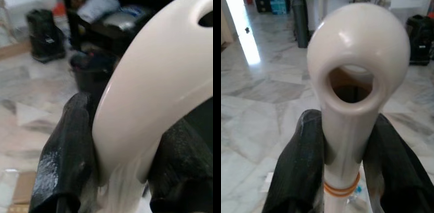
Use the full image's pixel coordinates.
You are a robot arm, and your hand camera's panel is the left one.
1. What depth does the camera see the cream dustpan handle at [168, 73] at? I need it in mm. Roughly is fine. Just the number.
71
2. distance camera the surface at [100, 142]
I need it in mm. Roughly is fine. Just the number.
63
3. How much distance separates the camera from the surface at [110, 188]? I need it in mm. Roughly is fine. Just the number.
74
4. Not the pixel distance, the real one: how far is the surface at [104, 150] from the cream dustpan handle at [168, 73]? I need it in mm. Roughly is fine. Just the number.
35
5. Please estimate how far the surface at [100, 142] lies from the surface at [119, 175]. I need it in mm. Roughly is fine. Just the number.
14
